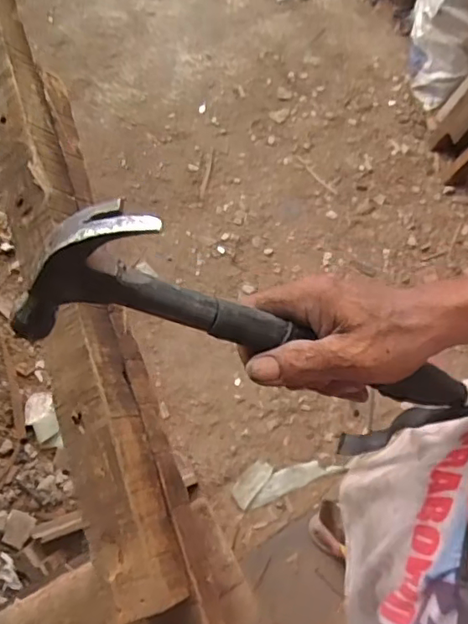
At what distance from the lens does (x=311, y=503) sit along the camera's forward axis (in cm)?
126.9

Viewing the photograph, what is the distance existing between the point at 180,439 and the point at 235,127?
2.925 feet

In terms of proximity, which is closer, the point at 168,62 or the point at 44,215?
the point at 44,215

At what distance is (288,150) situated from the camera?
1.59 meters

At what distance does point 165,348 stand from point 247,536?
1.549 ft

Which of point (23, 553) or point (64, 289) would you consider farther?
point (23, 553)

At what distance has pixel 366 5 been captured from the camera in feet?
5.72

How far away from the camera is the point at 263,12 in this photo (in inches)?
70.23

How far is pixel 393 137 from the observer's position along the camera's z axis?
159.2 centimetres

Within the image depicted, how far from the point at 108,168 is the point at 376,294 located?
134.0 centimetres

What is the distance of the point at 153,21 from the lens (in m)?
1.76

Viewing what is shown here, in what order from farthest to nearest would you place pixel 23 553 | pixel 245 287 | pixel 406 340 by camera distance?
pixel 245 287 > pixel 23 553 > pixel 406 340

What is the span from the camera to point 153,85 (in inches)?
66.43

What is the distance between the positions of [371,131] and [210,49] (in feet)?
1.83

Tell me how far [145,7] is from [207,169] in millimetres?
626

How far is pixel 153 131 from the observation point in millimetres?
1626

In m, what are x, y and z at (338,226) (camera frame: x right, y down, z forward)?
(0.274, -0.228, 1.519)

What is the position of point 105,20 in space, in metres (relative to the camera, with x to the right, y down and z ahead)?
(-0.403, -0.910, 1.753)

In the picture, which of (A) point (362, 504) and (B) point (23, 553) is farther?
(B) point (23, 553)

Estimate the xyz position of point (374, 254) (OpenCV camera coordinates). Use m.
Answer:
(0.365, -0.150, 1.502)

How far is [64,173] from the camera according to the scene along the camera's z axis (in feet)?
1.63

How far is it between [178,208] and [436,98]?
30.45 inches

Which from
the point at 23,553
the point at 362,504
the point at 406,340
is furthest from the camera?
the point at 23,553
